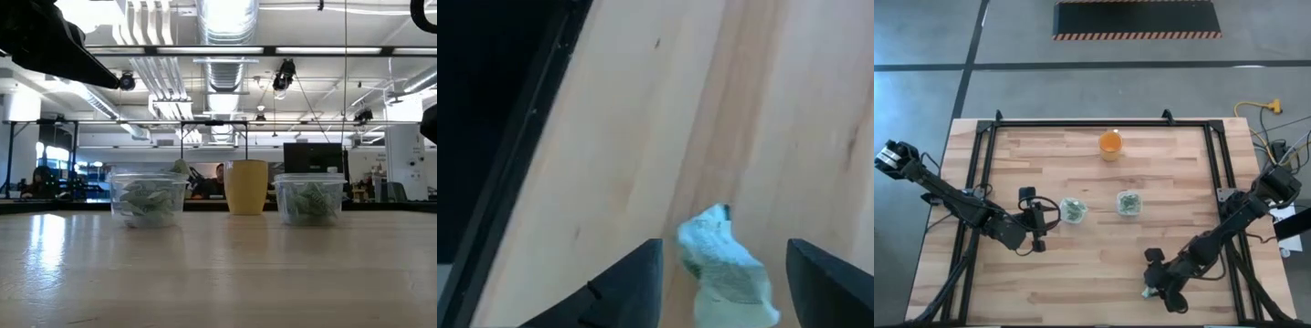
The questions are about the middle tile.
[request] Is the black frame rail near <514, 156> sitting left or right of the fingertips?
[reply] From what I can see, left.
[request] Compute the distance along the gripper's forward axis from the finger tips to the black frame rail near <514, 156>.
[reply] 2.7 inches more.
